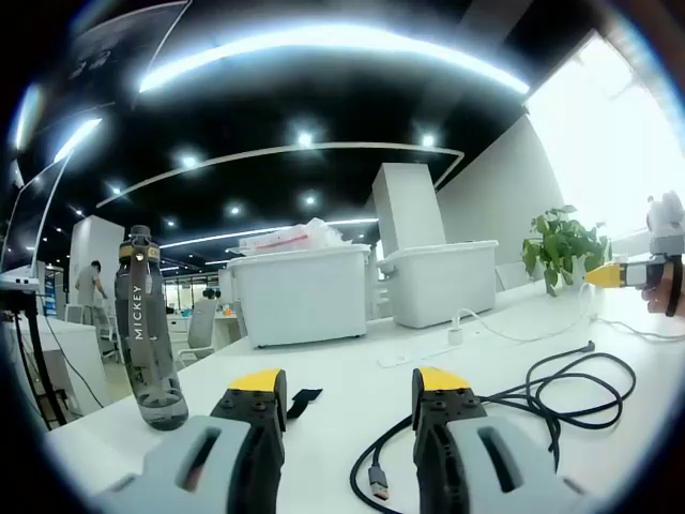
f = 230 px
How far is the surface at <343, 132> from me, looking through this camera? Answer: ~2.64 m.
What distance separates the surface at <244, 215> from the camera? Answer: ~4.37 m.
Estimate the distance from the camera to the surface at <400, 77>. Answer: ~1.76 m.
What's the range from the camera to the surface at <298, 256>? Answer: ~0.62 m.
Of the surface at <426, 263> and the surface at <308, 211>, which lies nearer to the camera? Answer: The surface at <426, 263>.
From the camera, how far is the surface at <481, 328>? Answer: ~0.49 m.
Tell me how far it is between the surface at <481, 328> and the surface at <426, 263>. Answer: ~0.25 m.
